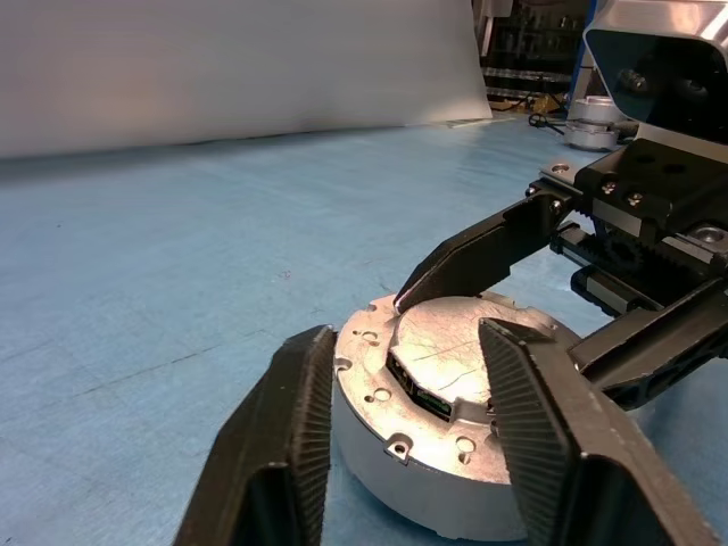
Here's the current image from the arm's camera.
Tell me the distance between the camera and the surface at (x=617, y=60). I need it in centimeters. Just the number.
12.7
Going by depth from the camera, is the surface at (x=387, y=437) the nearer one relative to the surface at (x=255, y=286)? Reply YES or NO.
YES.
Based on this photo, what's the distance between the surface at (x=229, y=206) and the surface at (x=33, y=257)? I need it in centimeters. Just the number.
14.0
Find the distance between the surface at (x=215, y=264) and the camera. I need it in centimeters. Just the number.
26.2
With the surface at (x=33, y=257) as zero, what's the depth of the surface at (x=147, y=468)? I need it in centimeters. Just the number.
-11.6
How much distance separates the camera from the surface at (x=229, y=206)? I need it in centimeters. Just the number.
35.7
